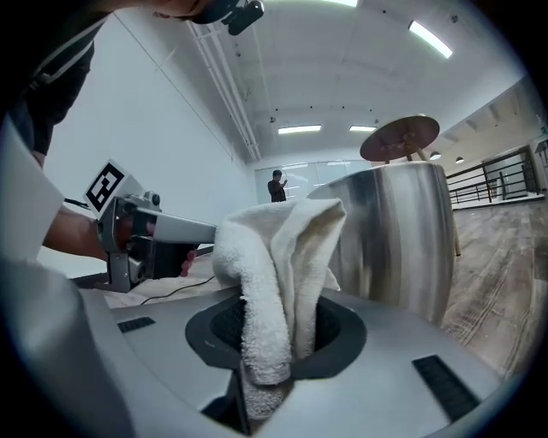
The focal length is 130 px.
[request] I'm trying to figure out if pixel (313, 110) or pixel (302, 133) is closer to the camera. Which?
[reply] pixel (313, 110)
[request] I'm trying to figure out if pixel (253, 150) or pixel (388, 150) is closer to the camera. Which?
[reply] pixel (388, 150)
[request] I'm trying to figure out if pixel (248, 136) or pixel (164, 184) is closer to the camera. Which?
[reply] pixel (164, 184)
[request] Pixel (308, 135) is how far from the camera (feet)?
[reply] 13.1 feet
